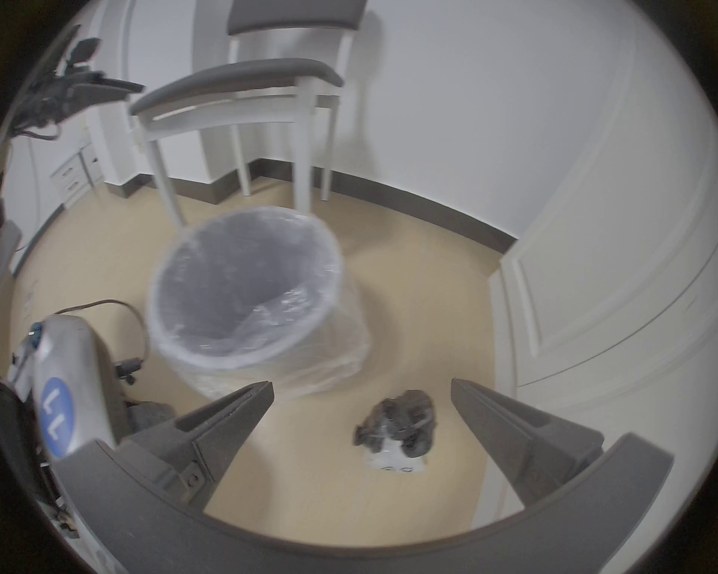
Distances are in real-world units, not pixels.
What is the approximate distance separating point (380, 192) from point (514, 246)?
0.520 m

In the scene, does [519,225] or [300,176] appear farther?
[519,225]

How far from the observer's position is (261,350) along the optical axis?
0.153 m

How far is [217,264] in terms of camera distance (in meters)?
0.258

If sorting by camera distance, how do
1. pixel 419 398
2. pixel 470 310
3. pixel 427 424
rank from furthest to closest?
pixel 470 310 > pixel 419 398 > pixel 427 424

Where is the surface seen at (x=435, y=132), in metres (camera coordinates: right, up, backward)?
(0.247, 0.504, -0.497)

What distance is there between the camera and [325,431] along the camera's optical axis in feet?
0.982

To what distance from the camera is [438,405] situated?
0.355m

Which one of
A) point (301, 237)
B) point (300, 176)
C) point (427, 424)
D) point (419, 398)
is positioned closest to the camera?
point (427, 424)

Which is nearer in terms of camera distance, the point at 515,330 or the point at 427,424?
the point at 427,424

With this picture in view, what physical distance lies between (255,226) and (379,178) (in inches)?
22.67

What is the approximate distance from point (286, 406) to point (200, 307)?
230mm

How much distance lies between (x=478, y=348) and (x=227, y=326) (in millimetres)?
565

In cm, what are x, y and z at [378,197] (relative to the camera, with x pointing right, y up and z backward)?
(7.9, 36.6, -73.9)

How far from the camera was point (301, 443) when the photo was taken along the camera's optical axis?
0.278m

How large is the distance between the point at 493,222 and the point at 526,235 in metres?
0.258

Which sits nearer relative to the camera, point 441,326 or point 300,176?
point 300,176

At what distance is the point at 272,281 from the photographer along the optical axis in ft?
1.051

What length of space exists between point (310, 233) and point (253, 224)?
0.106 metres

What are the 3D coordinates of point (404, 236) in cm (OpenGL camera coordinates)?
(16.1, 18.2, -66.6)

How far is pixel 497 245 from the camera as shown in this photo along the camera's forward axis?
71.2 centimetres

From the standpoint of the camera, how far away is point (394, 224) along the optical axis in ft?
2.305

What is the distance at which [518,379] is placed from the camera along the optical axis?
12.27 inches
